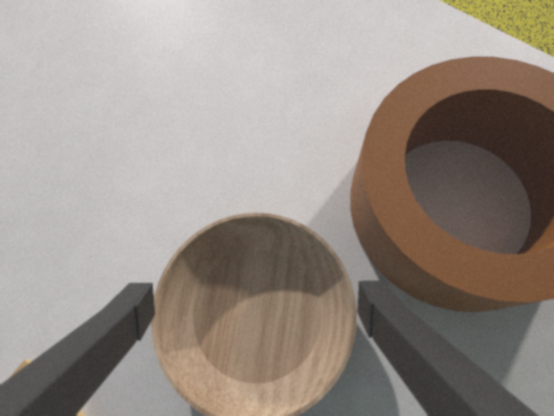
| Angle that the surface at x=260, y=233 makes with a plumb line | 46 deg |
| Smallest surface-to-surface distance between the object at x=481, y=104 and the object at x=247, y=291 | 0.7 inches |
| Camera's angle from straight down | 20 deg |
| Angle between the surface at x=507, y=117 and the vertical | 0 deg |
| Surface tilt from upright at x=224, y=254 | 58 deg |
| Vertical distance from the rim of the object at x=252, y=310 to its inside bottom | 0.7 inches |
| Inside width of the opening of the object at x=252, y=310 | 3.5 inches |
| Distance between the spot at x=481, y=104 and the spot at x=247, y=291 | 5.7 inches |
